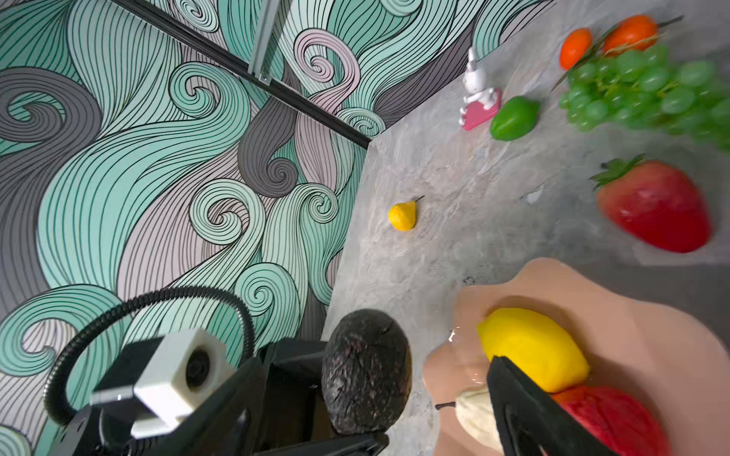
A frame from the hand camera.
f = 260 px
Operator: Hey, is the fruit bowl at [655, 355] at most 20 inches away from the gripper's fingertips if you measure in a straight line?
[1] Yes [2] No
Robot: 1
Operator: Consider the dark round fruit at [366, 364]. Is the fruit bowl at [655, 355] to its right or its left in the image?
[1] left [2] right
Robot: 2
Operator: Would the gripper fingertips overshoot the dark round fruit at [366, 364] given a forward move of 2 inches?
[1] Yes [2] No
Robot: 1
